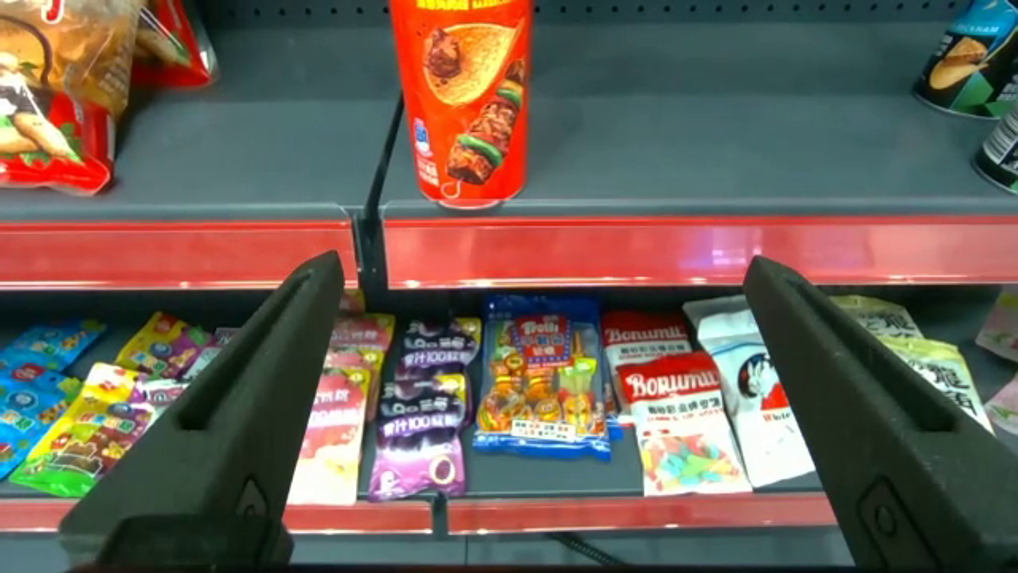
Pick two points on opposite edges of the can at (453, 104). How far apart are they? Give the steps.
True span ~ 6.0 cm
Edges: (406, 104), (527, 104)
Apparent span = 527 - 406 = 121 px
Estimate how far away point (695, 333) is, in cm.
68.9
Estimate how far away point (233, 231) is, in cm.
29.3
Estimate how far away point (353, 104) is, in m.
0.39
